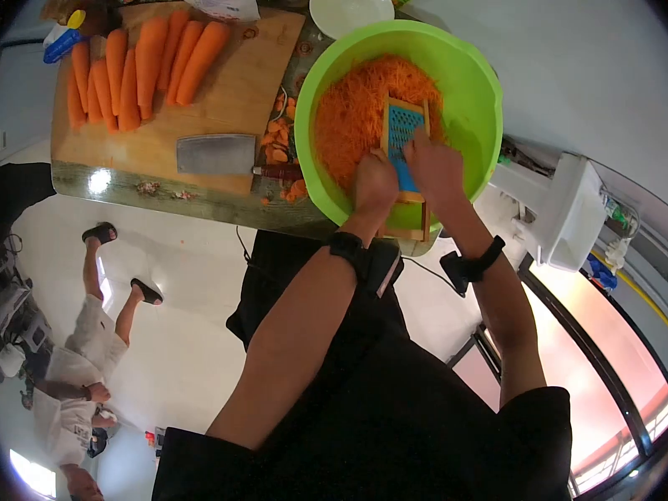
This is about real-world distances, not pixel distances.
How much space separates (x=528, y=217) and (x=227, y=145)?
236.6 cm

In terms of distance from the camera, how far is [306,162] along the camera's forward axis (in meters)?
0.364

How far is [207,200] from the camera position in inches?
21.31

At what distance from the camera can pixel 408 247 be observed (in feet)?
2.297

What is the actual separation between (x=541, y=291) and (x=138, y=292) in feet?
10.971

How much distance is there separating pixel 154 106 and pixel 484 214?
2419 millimetres

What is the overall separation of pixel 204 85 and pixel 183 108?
0.064m

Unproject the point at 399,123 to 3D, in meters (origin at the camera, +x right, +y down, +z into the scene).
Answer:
(0.126, -0.245, 0.441)

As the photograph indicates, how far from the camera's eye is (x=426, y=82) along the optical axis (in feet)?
1.403

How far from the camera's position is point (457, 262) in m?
0.381

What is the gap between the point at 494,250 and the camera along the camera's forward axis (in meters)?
0.344

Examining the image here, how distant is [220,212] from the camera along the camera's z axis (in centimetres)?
56.3

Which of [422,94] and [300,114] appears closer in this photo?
[300,114]

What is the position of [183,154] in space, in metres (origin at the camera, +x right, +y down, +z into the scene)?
(-0.324, -0.205, 0.457)

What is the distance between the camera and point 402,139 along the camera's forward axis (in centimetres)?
44.1

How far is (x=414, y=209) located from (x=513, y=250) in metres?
2.278

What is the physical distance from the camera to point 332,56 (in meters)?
0.281

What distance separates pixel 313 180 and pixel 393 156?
0.165 m

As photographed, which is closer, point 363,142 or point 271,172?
point 363,142

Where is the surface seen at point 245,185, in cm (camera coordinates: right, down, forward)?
(-19.0, -13.9, 51.8)
